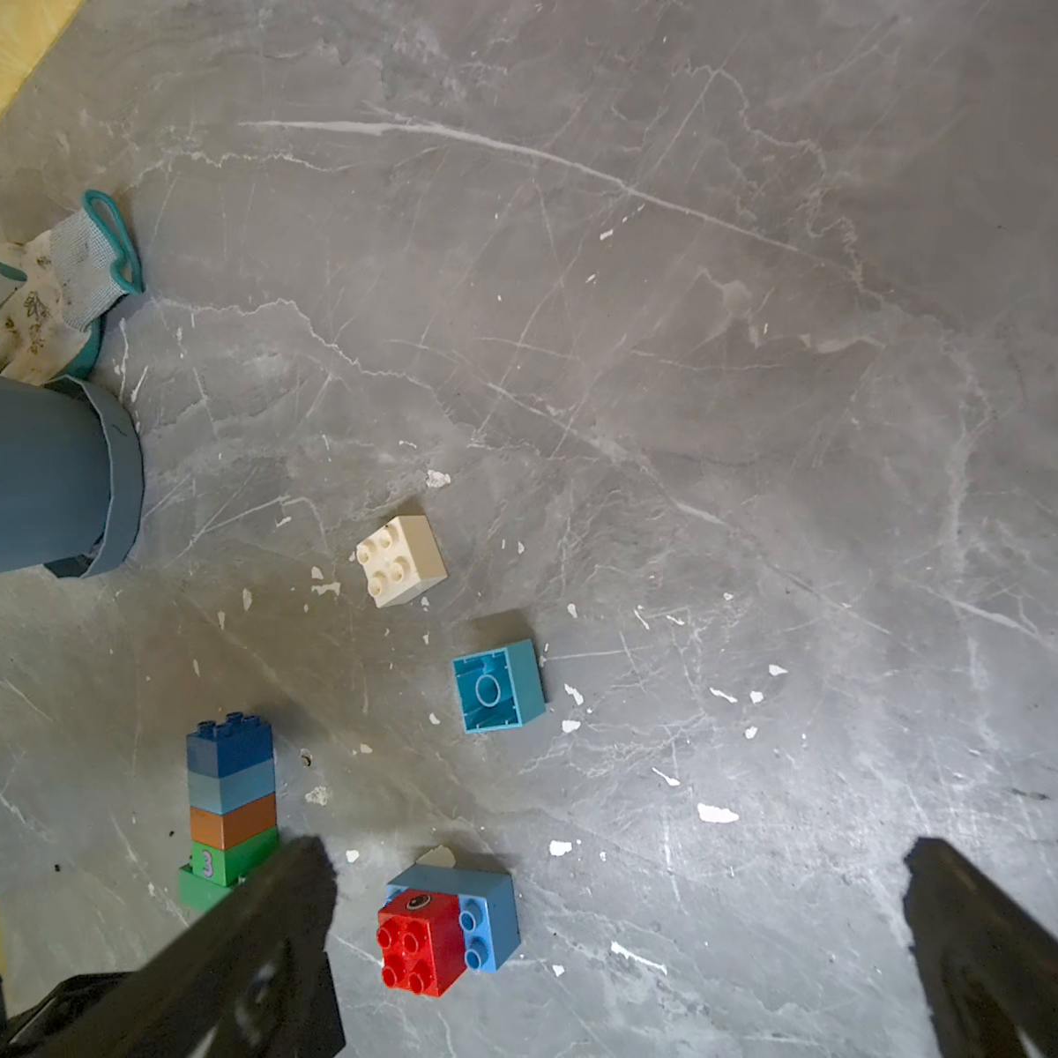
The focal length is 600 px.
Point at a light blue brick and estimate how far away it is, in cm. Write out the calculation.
Pixel: (482, 890)
Endpoints: (419, 864), (518, 945)
Size in the image = sqrt((518 - 419)^2 + (945 - 864)^2) = 128 px
Actual size ≈ 6.2 cm
Depth = focal length * actual size / size in the image = 600 * 6.2 / 128 = 29.1 cm
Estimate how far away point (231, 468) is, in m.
0.372
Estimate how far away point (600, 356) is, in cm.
25.9
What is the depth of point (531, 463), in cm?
27.6
